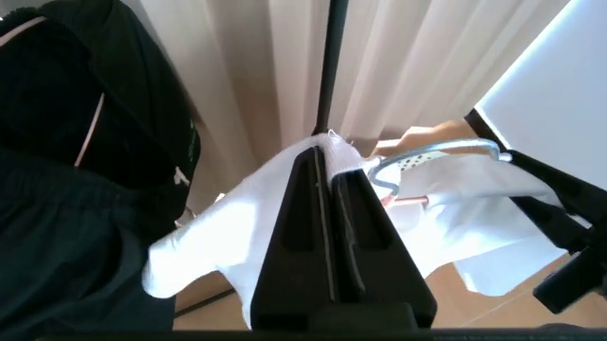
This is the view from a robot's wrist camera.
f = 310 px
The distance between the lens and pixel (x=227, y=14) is 22.3 inches.
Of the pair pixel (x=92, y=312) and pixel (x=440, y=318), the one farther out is pixel (x=440, y=318).
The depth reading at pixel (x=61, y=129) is 13.0 inches.
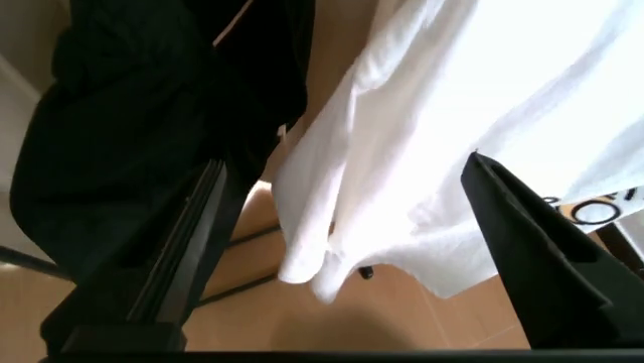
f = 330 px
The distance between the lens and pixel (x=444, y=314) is 44.8 inches.
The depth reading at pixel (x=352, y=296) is 44.9 inches.
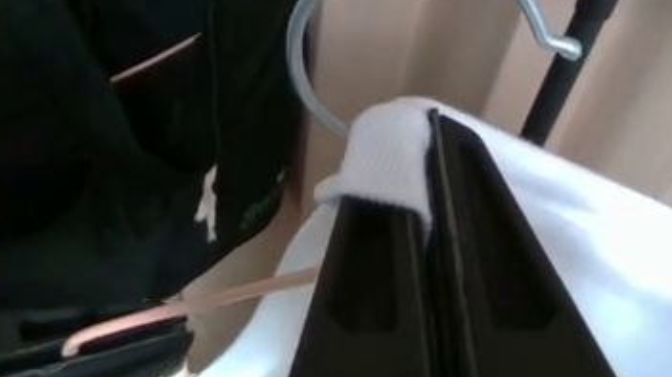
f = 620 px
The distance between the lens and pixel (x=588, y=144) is 28.0 inches.
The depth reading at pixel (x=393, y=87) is 29.4 inches.
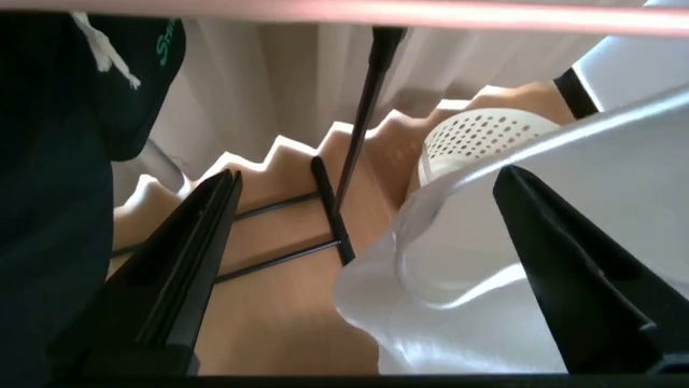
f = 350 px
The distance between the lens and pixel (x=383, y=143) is 47.4 inches.
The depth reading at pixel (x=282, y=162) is 45.0 inches.
